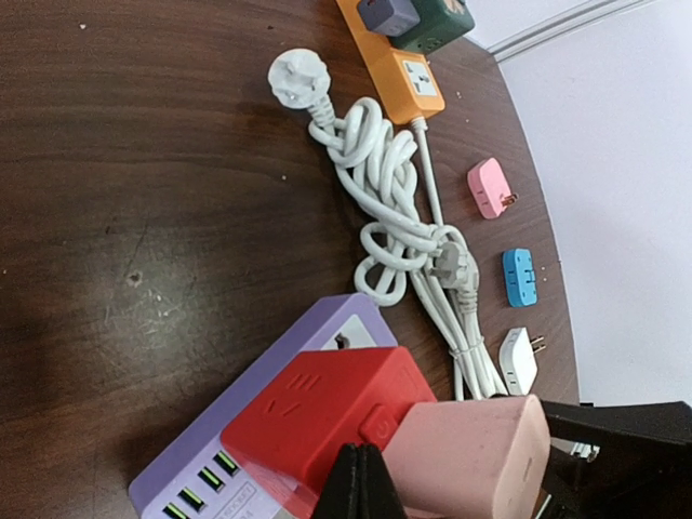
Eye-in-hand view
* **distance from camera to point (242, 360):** 6.8 in
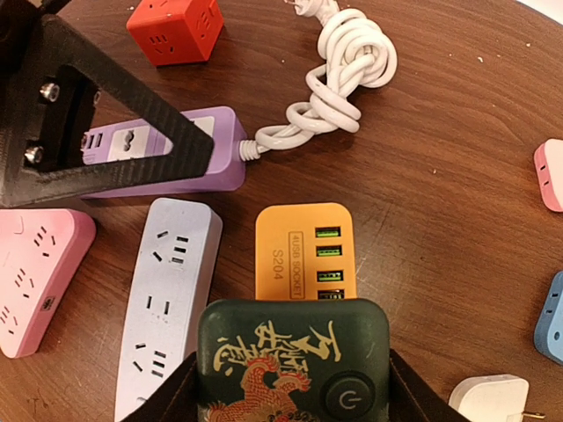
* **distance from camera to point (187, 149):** 3.9 in
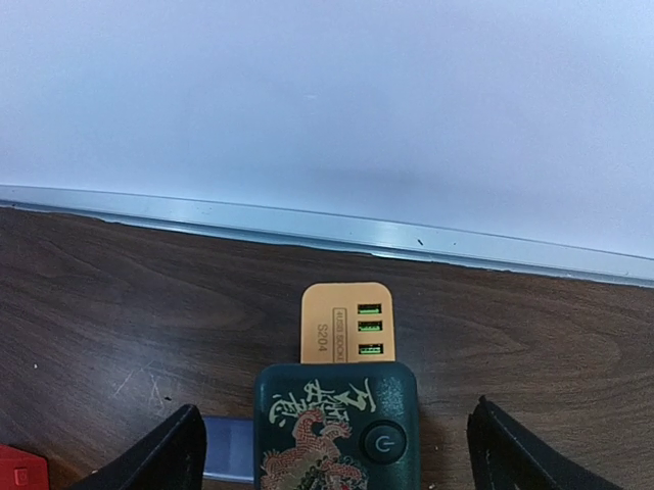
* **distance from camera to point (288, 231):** 9.4 in
